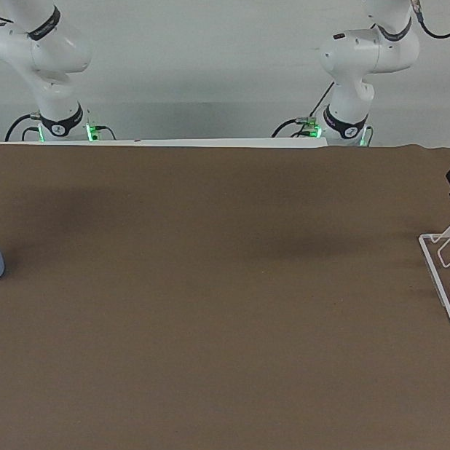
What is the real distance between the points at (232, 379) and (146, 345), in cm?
18.4
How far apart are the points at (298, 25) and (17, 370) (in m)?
1.455
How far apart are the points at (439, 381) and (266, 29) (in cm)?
129.6
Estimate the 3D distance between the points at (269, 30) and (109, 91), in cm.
67.1
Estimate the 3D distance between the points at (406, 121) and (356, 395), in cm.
154.6
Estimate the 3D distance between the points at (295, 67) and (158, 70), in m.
0.539
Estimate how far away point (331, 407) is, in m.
0.845
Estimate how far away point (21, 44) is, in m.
1.083
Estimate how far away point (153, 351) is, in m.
0.901
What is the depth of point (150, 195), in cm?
113.7
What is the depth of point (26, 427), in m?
0.814
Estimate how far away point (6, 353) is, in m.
0.895
